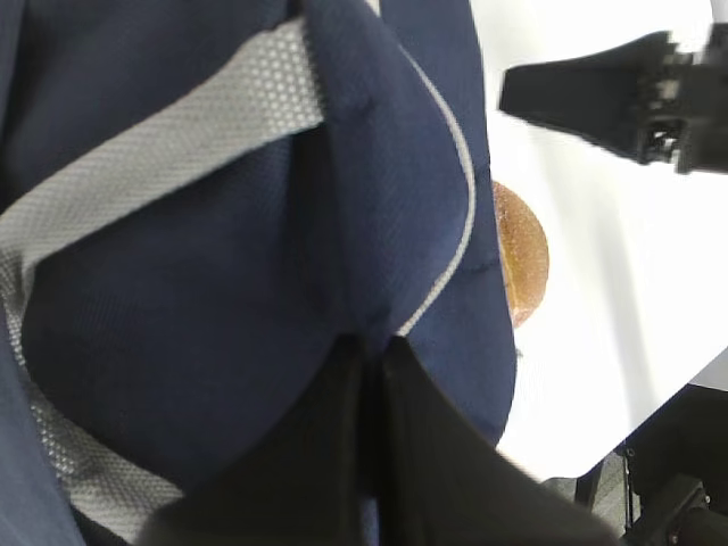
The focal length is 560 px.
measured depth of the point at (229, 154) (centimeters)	10.6
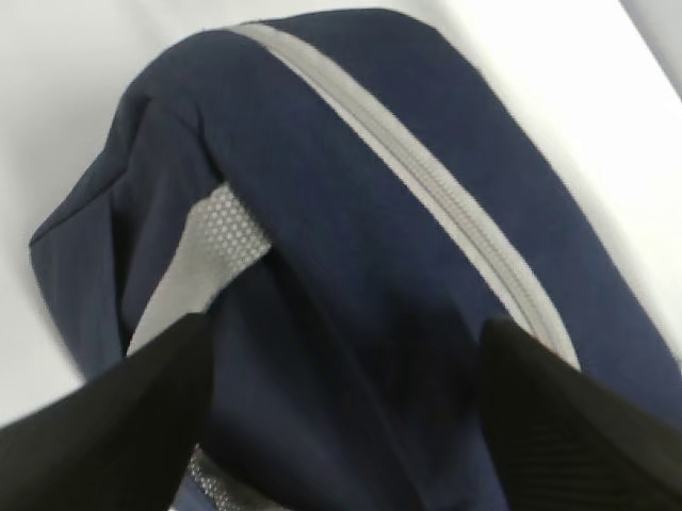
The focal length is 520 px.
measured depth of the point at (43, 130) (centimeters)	31.9
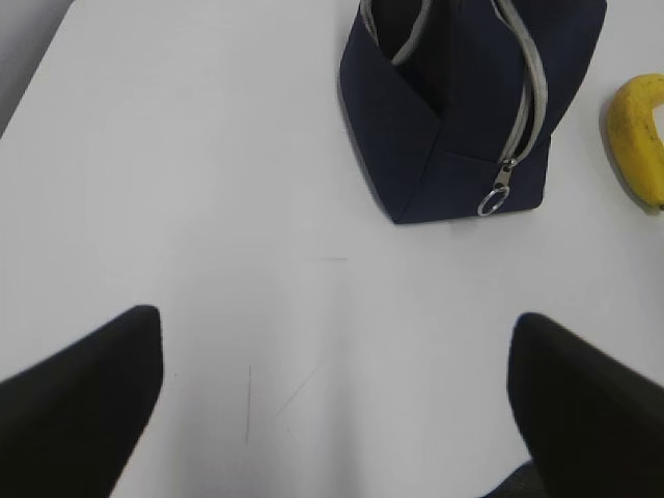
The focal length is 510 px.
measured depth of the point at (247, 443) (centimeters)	28.5
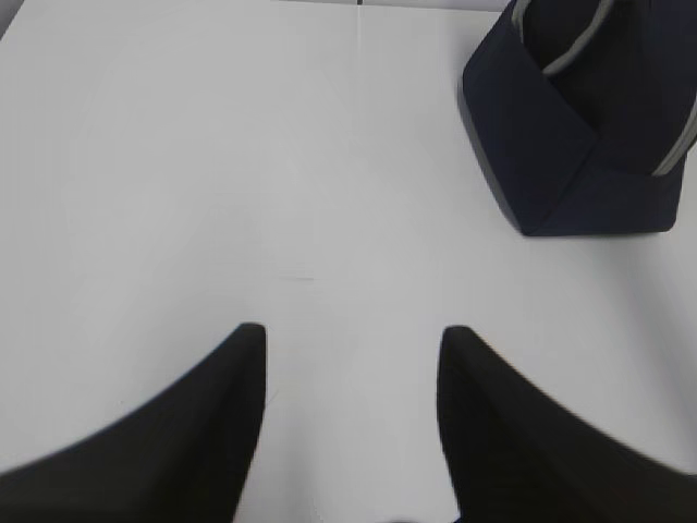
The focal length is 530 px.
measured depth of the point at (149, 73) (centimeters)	56.6
